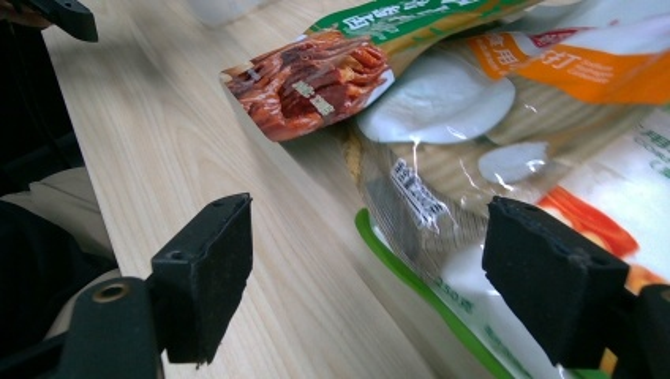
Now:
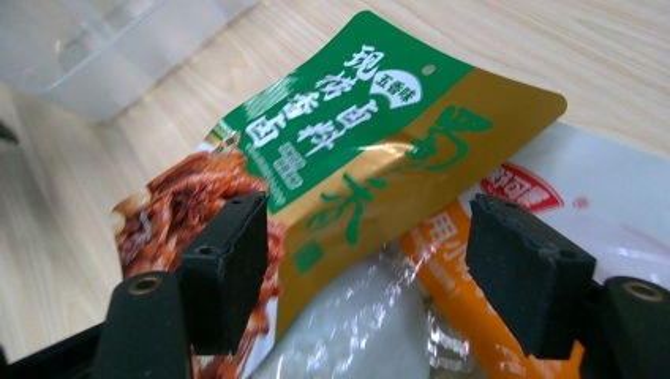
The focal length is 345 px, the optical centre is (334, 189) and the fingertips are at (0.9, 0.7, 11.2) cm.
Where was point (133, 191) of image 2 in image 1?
[237, 64]
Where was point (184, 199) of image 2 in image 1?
[293, 52]
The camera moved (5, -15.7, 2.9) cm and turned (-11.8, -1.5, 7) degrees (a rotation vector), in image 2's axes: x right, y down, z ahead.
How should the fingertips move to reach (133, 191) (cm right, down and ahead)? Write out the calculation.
In image 1: (237, 64)
Lens distortion: small
Without the rotation = (237, 64) rotated by (11.8, 1.5, -7) degrees = (217, -8)
Parallax in y = -8 − 191 = -199 px
Pixels from centre = -8 − 189 = -197 px
Depth = (focal length × move down − pixels from centre × move ahead) / parallax = (345 × (-15.7) − (-197) × 2.9) / (-199) = (-5416.5 − (-571.3)) / (-199) = -4845.2 / (-199) = 24.3 cm
Right of the camera ≈ -14.3 cm
Down from the camera ≈ 0.2 cm
Offset = (right, down, depth) − fingertips = (-14.3, 0.2, 24.3) − (0.9, 0.7, 11.2) = (-15.2, -0.5, 13.1) cm
Between the fingers? no
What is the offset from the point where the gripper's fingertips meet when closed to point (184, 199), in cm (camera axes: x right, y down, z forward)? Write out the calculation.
In image 1: (293, 52)
Lens distortion: small
Without the rotation = (293, 52) rotated by (11.8, 1.5, -7) degrees = (275, -32)
Parallax in y = -32 − 199 = -231 px
Pixels from centre = -32 − 189 = -221 px
Depth = (focal length × move down − pixels from centre × move ahead) / parallax = (345 × (-15.7) − (-221) × 2.9) / (-231) = (-5416.5 − (-640.9)) / (-231) = -4775.6 / (-231) = 20.7 cm
Right of the camera = (x − centre x) × depth / focal length = (184 − 334) × 20.7 / 345 = -9.0 cm
Down from the camera = (y − centre y) × depth / focal length = (199 − 189) × 20.7 / 345 = 0.6 cm
Offset = (right, down, depth) − fingertips = (-9.0, 0.6, 20.7) − (0.9, 0.7, 11.2) = (-9.9, -0.1, 9.5) cm
Between the fingers? no
